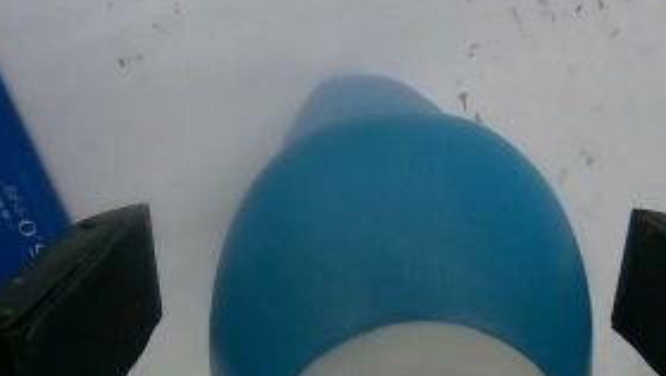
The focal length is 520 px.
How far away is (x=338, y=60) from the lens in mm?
215

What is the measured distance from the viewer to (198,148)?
222mm

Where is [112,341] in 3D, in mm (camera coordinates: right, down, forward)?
(-35, 24, 82)

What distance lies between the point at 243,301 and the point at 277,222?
0.010 meters

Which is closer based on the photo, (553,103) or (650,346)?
(650,346)

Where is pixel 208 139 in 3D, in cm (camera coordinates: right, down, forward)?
(-5.3, -2.1, 22.1)

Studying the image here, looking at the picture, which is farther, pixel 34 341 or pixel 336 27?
pixel 336 27

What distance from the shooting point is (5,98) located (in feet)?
0.699

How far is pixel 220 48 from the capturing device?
0.213 m

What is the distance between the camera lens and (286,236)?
0.201ft

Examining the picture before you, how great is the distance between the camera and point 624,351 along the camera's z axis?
246 mm

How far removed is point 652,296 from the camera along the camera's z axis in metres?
0.087

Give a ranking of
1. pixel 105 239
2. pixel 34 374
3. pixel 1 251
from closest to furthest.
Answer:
pixel 34 374
pixel 105 239
pixel 1 251

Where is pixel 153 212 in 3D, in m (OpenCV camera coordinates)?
(-0.080, 0.011, 0.229)

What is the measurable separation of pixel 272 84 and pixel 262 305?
0.167 meters

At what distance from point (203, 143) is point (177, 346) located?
98 mm

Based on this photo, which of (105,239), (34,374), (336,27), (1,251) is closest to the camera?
(34,374)

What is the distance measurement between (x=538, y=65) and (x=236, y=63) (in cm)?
12.6

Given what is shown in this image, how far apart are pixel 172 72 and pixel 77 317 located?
0.161 metres

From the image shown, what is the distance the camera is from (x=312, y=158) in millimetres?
65

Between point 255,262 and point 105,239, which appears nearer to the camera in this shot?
point 255,262

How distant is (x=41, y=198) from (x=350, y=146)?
19.4 centimetres

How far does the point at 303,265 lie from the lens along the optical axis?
0.059 meters
